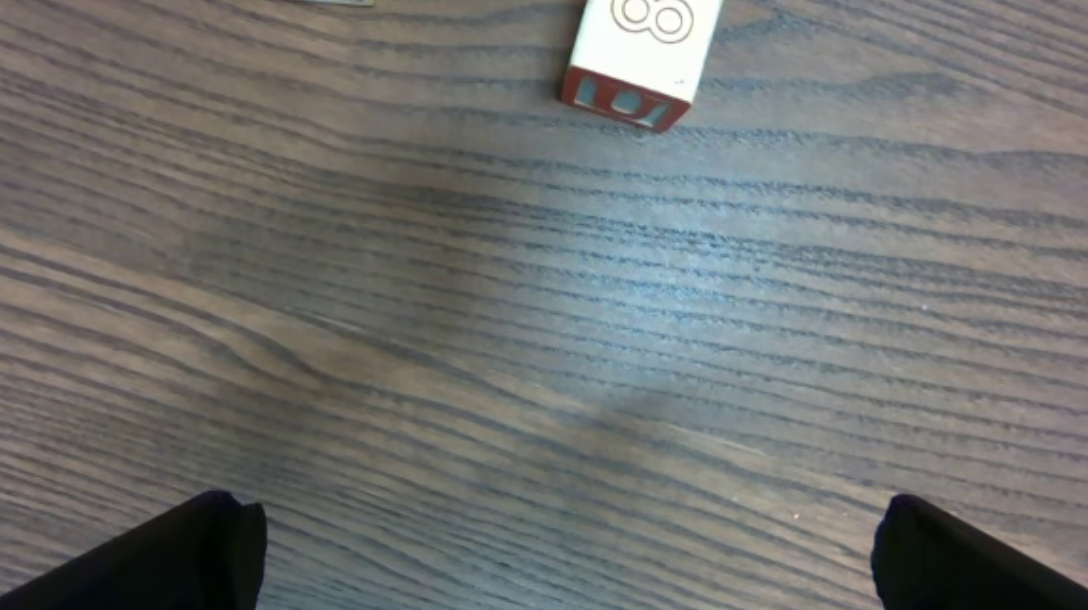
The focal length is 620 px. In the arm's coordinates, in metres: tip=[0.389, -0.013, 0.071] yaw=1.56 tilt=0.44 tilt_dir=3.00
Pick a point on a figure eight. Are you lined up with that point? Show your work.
Figure eight: pixel (643, 40)
Spot straight below the gripper: (525, 429)
Gap right in the image ≈ 0.026 m
Gap up in the image ≈ 0.095 m
Image right, in the arm's axes = (cos(yaw), sin(yaw)) = (cos(1.56), sin(1.56)) = (0.011, 1.000)
Image up, in the arm's axes = (-sin(yaw), cos(yaw)) = (-1.000, 0.011)
Move = gap right × image right + gap up × image up = 0.026 × (0.011, 1.000) + 0.095 × (-1.000, 0.011) = (-0.095, 0.027) m
New position = tip + move = (0.389, -0.013) + (-0.095, 0.027) = (0.294, 0.014) m
Length of the move = √((-0.095)² + 0.027²) = 0.099 m
Lined up (within 0.02 m)? 0.099 ≥ 0.02, so no
